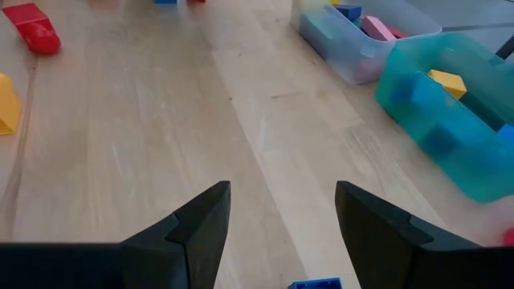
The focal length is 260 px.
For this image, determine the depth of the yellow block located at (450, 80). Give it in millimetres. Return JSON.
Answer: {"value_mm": 317}
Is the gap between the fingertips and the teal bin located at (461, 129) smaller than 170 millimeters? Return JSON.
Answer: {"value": false}
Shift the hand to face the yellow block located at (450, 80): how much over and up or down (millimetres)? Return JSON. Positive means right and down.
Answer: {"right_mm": 225, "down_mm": -19}
